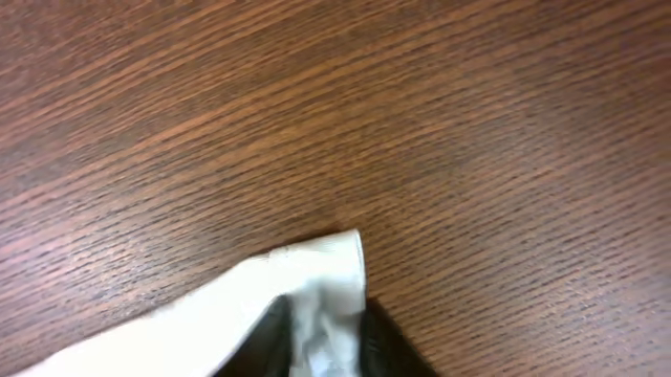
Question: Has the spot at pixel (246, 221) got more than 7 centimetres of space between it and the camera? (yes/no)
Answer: Yes

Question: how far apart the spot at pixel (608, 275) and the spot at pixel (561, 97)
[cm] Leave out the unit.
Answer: 5

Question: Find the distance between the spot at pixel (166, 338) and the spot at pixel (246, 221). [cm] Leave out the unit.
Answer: 4

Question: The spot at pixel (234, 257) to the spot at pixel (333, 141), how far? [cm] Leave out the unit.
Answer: 4

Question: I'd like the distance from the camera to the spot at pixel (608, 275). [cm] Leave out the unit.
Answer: 10

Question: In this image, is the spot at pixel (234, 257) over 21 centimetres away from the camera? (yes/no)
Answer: No

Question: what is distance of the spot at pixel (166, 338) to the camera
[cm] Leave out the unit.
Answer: 10

